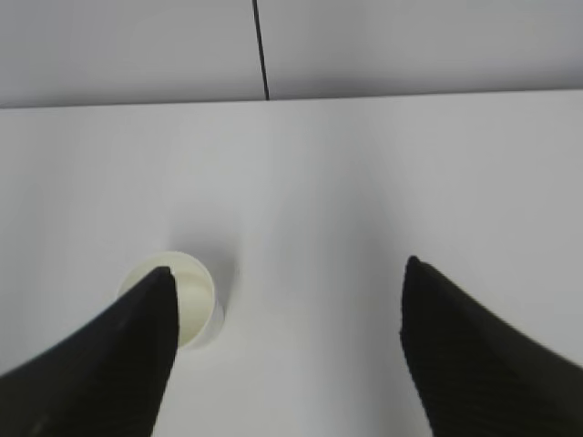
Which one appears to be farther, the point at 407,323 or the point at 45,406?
the point at 407,323

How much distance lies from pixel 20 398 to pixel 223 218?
14.71 inches

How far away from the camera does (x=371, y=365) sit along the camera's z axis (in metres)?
0.378

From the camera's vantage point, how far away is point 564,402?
64 millimetres

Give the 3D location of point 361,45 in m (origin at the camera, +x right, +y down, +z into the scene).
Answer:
(0.066, -0.154, 0.442)

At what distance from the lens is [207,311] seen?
0.393 meters

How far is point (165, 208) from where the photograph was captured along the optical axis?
445 mm

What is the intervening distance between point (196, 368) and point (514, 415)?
35.0 centimetres

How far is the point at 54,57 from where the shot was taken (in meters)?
0.453

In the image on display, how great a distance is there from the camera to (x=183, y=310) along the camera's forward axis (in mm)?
394

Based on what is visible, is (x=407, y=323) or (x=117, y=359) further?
(x=407, y=323)

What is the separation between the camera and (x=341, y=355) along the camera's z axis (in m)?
0.383

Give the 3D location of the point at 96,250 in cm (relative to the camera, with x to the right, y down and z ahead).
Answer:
(-18.9, 4.7, 43.0)

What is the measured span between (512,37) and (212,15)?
0.946 ft

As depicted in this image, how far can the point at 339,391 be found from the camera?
0.371m

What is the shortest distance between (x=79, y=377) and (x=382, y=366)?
343 millimetres

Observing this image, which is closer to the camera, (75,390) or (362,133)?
(75,390)

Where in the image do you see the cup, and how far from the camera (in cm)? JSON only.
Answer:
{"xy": [187, 291], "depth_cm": 39.6}
